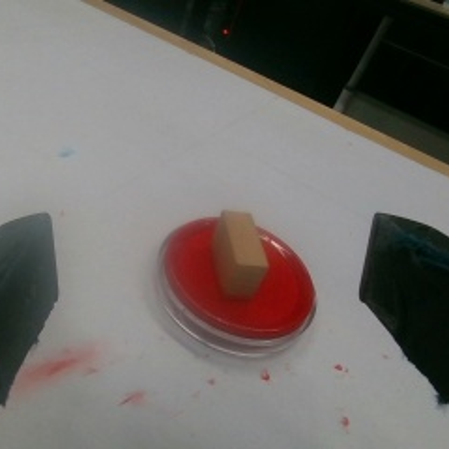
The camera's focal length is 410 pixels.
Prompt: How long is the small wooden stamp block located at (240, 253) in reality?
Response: 4.0 centimeters

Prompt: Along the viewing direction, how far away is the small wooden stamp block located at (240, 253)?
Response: 17.2 centimeters

